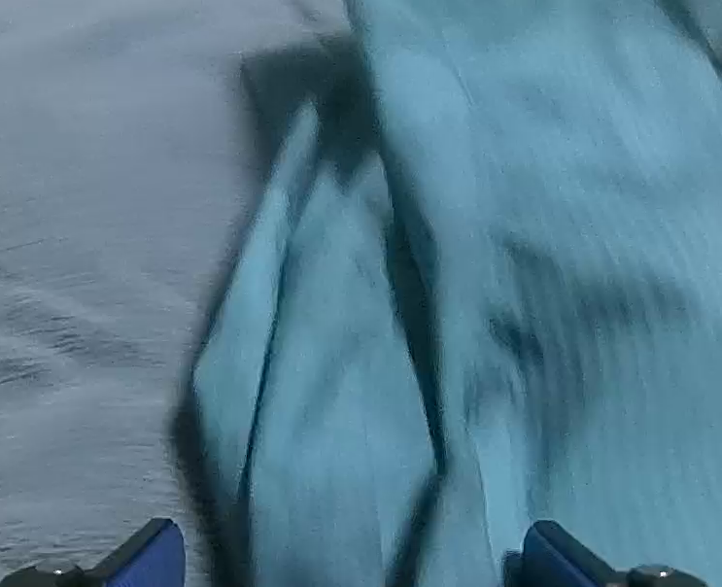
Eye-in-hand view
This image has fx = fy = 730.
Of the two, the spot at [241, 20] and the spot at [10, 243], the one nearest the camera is the spot at [10, 243].
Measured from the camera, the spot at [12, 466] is 0.157 m away.
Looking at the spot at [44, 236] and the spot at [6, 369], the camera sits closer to the spot at [6, 369].
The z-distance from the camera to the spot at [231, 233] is 0.286 m.
